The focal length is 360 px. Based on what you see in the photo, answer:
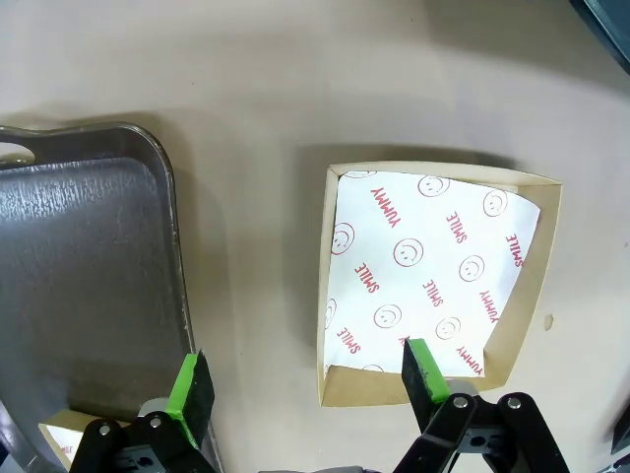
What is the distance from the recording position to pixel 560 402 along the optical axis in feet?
0.870

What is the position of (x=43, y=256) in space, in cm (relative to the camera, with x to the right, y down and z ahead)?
(-18.1, 1.1, 18.9)

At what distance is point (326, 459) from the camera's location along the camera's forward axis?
10.37 inches

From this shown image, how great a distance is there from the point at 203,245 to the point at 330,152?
0.087m

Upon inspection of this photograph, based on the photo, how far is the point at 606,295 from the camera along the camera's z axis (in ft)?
0.735

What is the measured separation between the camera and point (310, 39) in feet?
0.526

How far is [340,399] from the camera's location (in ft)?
0.666

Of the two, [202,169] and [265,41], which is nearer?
[265,41]

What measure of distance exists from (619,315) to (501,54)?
25.5 centimetres

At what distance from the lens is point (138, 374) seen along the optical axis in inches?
8.67

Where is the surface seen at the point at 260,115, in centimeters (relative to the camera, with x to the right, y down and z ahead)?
(-2.8, -6.3, 17.2)

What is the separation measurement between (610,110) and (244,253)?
0.266 meters

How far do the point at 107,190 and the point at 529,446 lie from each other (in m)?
0.222

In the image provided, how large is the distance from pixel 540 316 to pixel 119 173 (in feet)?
0.973

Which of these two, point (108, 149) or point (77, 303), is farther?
point (77, 303)

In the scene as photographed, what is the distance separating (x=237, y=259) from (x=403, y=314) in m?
0.106

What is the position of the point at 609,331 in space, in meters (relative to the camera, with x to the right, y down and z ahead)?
(0.272, 0.084, 0.239)

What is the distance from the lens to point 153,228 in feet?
0.611

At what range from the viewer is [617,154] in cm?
18.5

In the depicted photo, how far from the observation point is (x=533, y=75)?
0.551 feet

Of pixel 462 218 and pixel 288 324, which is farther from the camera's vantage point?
pixel 288 324
